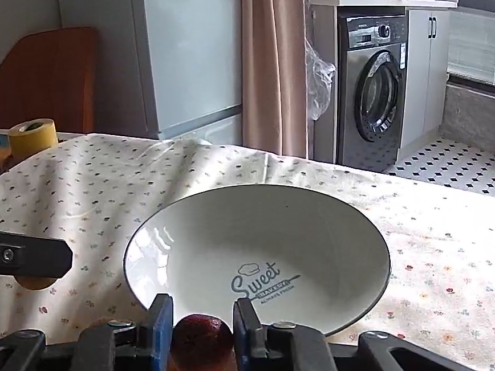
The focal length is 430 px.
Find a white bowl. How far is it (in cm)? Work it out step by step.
Pixel: (305, 255)
Edges: (128, 245), (389, 266)
Size in the image = sqrt((389 - 128)^2 + (266 - 245)^2) = 262 px
Actual size: about 20.6 cm
Depth = focal length * actual size / size in the image = 430 * 20.6 / 262 = 33.8 cm
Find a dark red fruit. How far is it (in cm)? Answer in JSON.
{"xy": [201, 340], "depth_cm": 11.7}
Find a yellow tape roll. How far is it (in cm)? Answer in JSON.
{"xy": [29, 137], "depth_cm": 61.4}
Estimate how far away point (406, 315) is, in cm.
29.3
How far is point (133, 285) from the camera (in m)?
0.297
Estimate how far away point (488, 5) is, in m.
2.003
